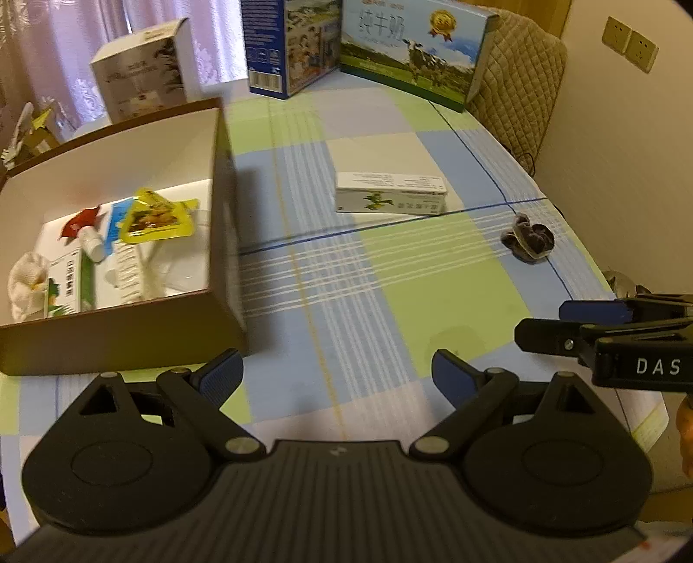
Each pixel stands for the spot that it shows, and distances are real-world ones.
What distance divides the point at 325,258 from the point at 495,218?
0.747 feet

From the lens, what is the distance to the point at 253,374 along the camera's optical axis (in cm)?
26.0

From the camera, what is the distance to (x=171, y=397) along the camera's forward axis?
7.5cm

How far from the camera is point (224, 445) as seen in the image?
0.058 m

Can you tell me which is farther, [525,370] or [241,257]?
[241,257]

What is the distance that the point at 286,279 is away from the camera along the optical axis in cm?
31.5

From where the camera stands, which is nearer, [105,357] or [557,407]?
[557,407]

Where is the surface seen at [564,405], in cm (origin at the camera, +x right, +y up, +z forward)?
(6.3, -3.7, 6.7)

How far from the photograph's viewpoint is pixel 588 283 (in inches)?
12.78

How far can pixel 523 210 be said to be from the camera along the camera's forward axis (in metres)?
0.389

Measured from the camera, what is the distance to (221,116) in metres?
0.281

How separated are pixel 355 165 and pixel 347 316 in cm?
21.9

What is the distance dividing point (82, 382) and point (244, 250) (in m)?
0.228

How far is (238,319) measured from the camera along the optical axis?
9.59 inches

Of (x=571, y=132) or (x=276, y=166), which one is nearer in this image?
(x=276, y=166)

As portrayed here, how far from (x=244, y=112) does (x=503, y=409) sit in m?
0.553

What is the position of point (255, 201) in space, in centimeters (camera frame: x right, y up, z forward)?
(-9.9, 8.6, 37.0)
